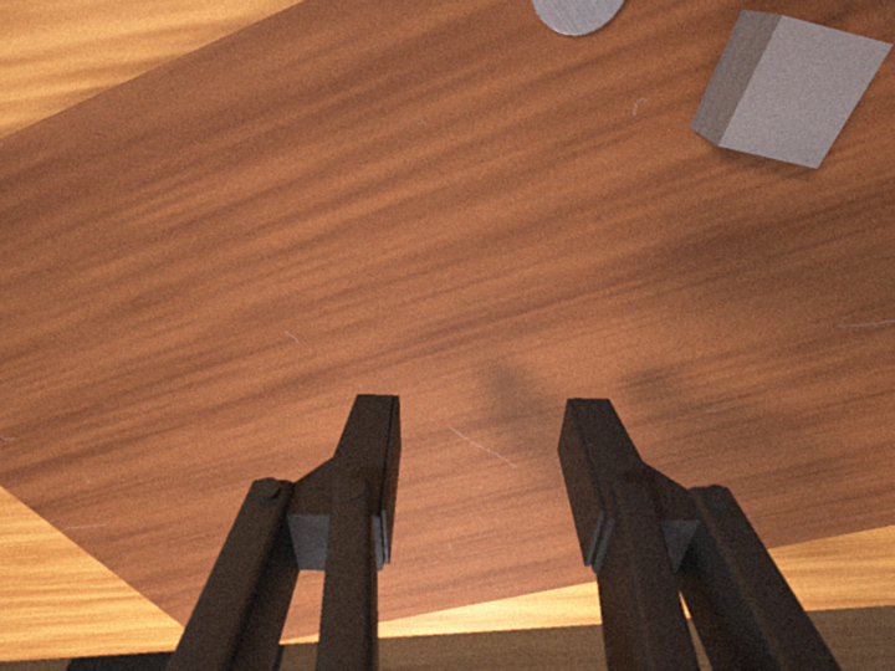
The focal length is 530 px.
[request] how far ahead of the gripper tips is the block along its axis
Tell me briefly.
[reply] Something like 1.3 inches.
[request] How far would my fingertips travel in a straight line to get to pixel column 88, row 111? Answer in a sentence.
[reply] I estimate 4.9 inches.
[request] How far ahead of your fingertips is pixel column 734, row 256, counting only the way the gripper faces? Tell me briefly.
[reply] Approximately 2.0 inches.
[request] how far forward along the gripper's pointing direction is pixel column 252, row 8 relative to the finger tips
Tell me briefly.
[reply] Approximately 2.0 inches.
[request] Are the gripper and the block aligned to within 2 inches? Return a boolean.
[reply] false
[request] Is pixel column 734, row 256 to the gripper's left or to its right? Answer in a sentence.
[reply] I'd say right.
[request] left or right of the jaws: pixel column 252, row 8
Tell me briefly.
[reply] Confirmed: left.
